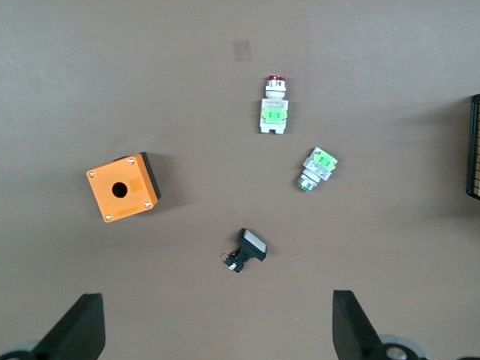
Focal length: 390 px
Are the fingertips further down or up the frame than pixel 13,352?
up
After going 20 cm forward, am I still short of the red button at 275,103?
yes
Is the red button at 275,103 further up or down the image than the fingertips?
up
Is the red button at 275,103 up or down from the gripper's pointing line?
up
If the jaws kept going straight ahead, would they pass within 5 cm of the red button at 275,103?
no
